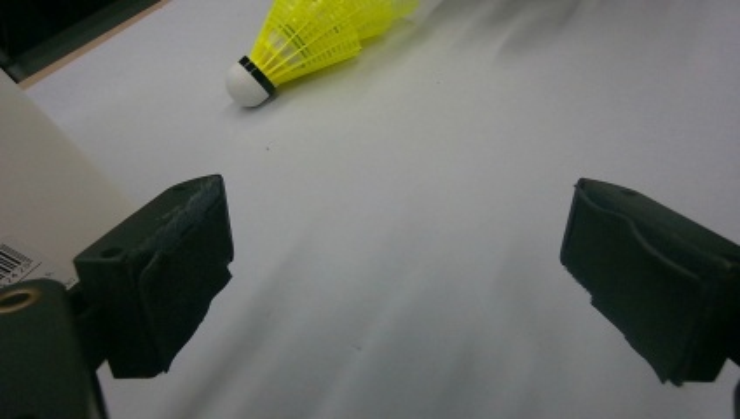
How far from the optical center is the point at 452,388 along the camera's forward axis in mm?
120

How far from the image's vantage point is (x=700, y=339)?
6.3 cm

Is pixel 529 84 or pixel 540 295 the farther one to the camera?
pixel 529 84

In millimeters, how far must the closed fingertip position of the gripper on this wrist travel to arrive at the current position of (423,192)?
65

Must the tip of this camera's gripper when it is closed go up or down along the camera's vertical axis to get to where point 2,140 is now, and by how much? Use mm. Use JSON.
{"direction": "up", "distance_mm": 24}

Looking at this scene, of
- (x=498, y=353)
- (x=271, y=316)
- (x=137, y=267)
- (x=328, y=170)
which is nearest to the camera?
(x=137, y=267)

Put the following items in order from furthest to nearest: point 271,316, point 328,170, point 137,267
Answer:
point 328,170 > point 271,316 > point 137,267

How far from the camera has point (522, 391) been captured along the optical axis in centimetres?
11.5

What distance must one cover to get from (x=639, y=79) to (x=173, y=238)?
22.7 cm

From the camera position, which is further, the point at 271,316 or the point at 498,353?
the point at 271,316

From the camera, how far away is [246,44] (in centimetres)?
31.6

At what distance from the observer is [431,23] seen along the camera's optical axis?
0.903 feet

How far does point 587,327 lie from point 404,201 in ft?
0.282

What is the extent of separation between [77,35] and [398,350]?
183.6cm

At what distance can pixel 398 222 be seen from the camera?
0.545 ft

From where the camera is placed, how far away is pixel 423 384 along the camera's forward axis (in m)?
0.122

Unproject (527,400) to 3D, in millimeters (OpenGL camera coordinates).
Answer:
(48, -58, -114)

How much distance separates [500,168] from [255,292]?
0.121 metres

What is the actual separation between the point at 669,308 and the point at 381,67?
0.220m

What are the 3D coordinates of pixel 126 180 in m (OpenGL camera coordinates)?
(-0.146, 0.018, -0.225)

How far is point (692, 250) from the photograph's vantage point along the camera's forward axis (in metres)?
0.063

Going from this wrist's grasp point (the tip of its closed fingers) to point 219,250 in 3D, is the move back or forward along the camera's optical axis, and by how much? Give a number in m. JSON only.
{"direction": "back", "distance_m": 0.022}

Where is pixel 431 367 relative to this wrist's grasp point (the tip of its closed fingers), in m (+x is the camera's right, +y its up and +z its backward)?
(0.011, -0.050, -0.014)

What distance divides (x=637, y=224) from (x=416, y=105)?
0.522ft

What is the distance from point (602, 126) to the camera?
0.179m

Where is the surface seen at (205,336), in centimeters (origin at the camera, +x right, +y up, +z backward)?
(-6.5, -5.0, -14.9)

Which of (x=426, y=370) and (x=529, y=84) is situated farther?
(x=529, y=84)
